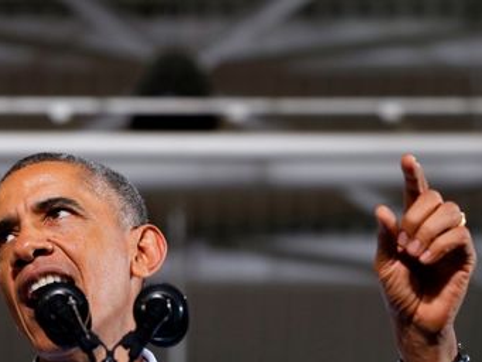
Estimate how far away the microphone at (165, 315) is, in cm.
434.0
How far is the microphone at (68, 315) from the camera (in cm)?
429.7
